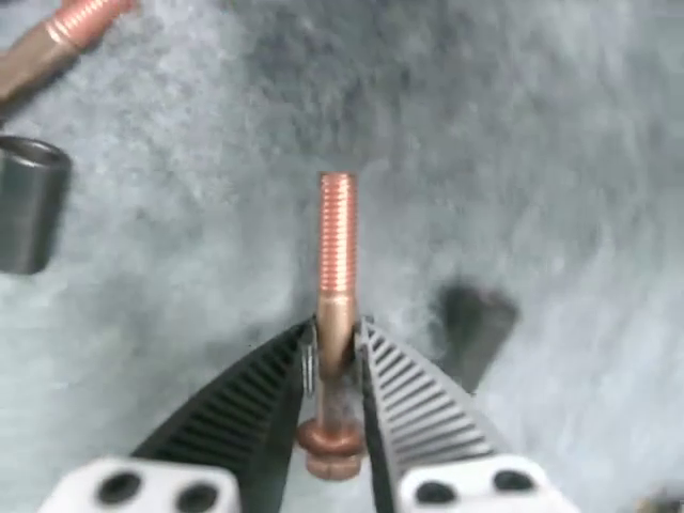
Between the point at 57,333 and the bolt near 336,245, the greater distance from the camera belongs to the point at 57,333.
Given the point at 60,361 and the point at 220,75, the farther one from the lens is the point at 60,361.
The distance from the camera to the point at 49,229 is 13.2 cm.
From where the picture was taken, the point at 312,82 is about 11.7 cm away.
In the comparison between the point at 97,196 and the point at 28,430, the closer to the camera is the point at 97,196.
